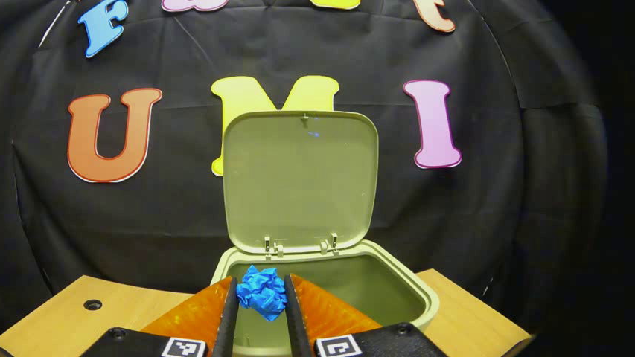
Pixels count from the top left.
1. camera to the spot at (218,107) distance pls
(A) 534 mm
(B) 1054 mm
A
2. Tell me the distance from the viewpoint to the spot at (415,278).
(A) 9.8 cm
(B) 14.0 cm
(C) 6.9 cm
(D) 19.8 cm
D
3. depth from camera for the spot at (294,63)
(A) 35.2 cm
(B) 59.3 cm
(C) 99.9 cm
B
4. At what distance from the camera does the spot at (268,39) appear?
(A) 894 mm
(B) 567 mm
B
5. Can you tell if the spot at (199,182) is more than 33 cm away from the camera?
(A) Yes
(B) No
A
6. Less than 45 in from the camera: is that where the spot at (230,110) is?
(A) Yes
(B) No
A
